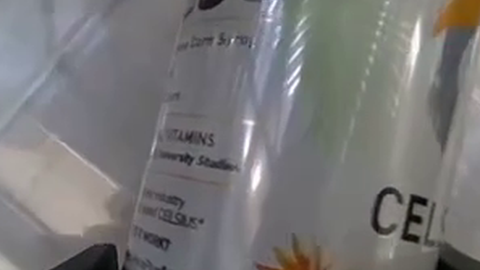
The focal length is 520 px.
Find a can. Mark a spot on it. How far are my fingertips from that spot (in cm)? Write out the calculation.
Where the fingertips would meet: at (270, 264), depth: about 10.9 cm
Can: at (286, 230), depth: about 7.8 cm
Ahead = object depth - fingertip depth = 7.8 - 10.9 = -3.1 cm
Right of the fingertips: about 0.0 cm
Down from the fingertips: about -1.0 cm
Straight-line distance = sqrt(ahead^2 + right^2 + down^2) = sqrt((-3.1)^2 + 0.0^2 + (-1.0)^2) = 3.3 cm
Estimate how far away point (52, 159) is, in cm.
11.0
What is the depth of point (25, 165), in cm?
11.0
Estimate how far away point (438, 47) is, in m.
0.084
